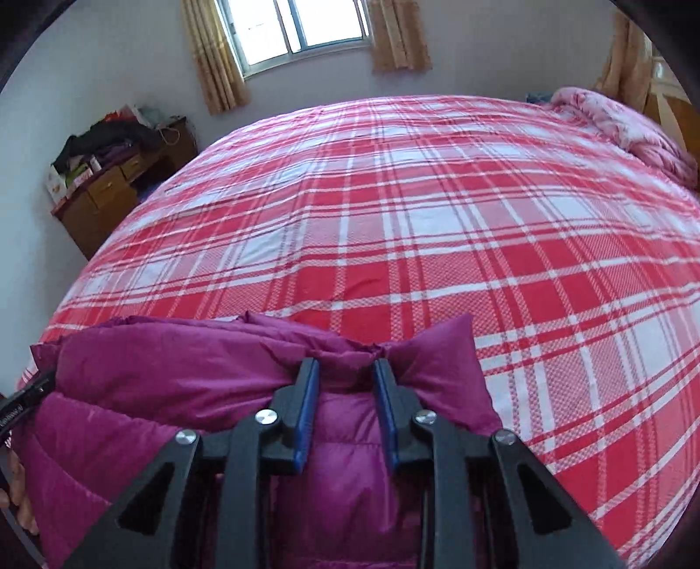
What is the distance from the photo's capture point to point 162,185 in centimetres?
61.7

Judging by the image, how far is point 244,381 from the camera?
12.0 centimetres

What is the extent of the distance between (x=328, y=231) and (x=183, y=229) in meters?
0.228

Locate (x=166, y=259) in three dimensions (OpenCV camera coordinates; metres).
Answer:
(-0.215, -0.050, 0.278)

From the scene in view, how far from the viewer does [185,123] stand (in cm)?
155.9

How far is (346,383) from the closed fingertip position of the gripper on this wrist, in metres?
0.005

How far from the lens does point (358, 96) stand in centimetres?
145.3

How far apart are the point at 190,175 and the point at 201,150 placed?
5.783ft

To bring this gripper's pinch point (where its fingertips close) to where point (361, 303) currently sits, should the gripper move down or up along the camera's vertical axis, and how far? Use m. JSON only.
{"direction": "up", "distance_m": 0.034}

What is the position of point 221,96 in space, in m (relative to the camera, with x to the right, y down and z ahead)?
(-0.856, -1.461, 1.372)

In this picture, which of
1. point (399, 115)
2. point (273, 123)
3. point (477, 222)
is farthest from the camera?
point (273, 123)

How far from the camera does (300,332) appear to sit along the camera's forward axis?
13.9 centimetres

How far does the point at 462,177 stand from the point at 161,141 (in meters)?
1.996

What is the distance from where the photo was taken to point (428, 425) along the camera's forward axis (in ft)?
0.246

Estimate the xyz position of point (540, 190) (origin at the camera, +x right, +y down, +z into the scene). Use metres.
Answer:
(0.227, -0.125, 0.225)

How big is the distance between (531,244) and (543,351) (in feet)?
0.331

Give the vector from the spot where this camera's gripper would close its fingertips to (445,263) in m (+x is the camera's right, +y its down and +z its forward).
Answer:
(0.074, -0.063, 0.054)

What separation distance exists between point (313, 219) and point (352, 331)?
136 millimetres

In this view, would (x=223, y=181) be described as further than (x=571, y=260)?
Yes

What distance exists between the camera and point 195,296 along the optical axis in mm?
218

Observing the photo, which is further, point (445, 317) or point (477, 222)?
point (477, 222)

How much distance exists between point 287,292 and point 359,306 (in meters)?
0.057

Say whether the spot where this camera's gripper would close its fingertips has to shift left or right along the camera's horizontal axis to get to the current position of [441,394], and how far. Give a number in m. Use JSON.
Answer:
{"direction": "right", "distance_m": 0.043}

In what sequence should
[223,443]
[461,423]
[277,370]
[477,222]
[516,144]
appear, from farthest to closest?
[516,144] → [477,222] → [277,370] → [461,423] → [223,443]

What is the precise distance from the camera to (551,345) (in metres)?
0.125

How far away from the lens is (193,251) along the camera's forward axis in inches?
10.70

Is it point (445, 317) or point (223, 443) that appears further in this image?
point (445, 317)
